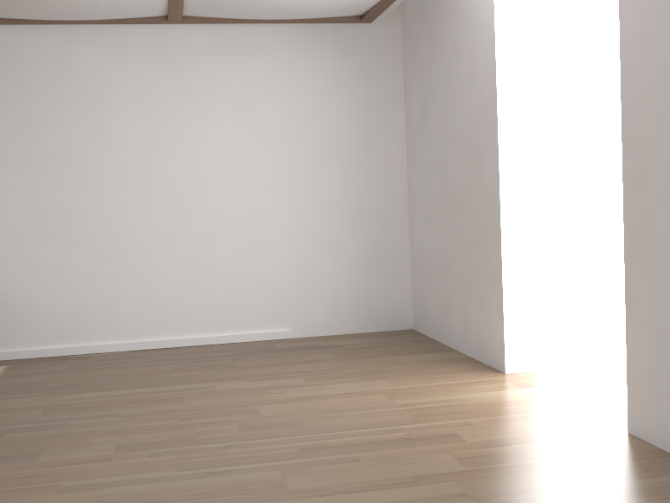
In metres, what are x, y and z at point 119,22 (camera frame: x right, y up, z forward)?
(-1.51, 1.60, 5.32)

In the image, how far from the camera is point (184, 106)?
5685 millimetres

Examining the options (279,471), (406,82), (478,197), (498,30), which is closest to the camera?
(279,471)

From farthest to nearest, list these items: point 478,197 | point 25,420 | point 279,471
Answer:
point 478,197 → point 25,420 → point 279,471

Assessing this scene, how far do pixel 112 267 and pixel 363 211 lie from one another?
1.96 m

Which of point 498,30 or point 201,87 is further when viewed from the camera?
point 201,87

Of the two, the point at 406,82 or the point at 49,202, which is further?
the point at 406,82

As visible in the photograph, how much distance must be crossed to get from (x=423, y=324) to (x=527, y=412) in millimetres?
2226

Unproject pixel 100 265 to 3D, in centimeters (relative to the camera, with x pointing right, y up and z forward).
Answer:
(-173, -10, 561)

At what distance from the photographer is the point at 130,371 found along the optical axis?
194 inches

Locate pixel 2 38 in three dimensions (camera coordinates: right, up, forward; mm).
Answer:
(-2378, 1522, 5383)

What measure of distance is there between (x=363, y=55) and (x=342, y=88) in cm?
31

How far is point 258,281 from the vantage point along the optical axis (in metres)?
5.87

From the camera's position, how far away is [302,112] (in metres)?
5.88

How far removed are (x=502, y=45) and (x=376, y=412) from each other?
7.16 feet

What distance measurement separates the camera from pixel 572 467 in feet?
9.62

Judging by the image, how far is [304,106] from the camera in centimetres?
588

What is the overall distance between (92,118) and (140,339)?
1677mm

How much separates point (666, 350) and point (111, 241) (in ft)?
12.9

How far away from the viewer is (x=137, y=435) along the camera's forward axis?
11.5 feet

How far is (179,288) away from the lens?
5746 mm

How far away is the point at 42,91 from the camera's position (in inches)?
215

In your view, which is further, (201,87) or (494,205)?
(201,87)
